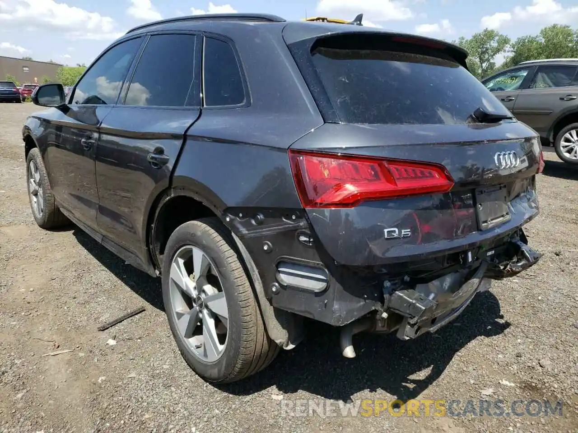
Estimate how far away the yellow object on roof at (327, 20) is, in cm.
280.7
